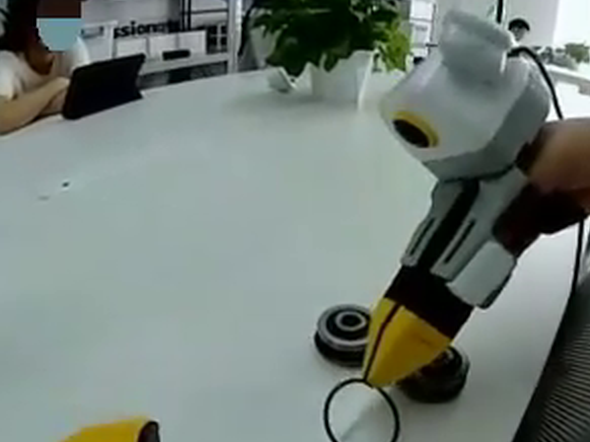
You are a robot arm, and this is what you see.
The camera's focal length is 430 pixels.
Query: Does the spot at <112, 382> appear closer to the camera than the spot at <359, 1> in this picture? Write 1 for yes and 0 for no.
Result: 1
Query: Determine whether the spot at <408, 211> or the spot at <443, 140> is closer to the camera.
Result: spot at <443, 140>
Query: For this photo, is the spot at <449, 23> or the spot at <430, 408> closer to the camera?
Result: spot at <449, 23>
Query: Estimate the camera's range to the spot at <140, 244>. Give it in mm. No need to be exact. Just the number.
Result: 404
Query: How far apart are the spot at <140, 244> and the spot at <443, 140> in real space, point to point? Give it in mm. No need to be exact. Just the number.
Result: 309
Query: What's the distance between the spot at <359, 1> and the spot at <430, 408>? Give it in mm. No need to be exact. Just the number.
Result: 886
